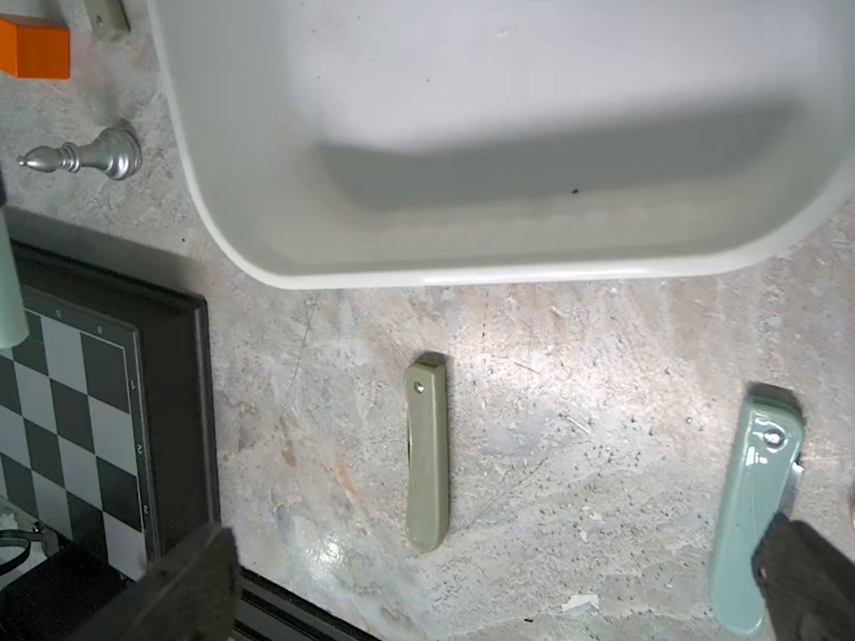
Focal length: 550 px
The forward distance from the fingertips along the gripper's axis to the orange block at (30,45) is 26.0 centimetres.
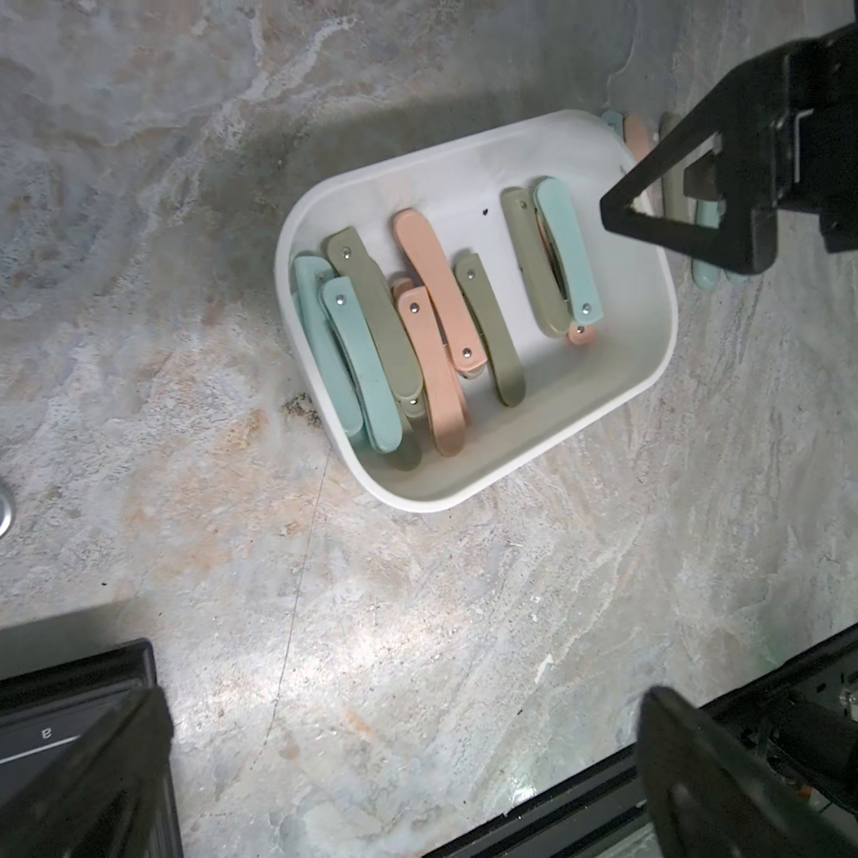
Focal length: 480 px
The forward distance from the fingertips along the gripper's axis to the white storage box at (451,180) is 25.8 centimetres.
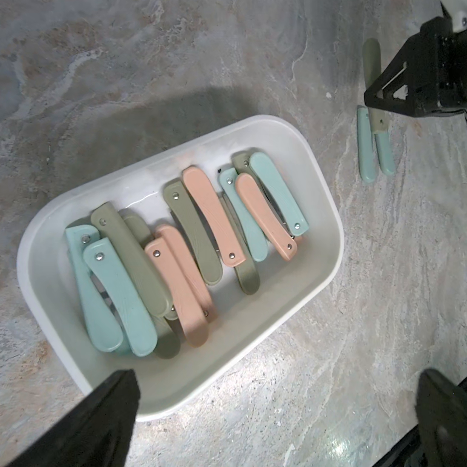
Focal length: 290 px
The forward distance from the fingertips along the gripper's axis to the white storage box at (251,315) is 13.7 centimetres.
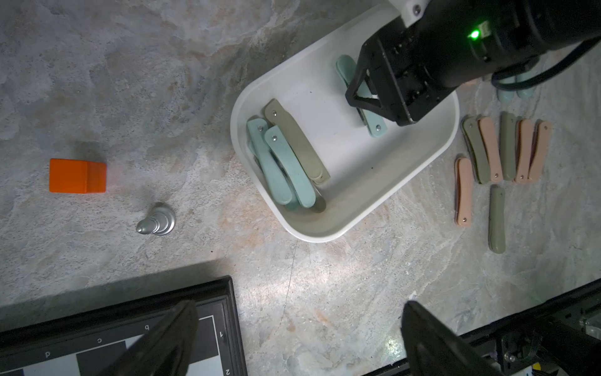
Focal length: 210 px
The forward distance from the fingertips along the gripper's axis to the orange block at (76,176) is 11.6 centimetres.
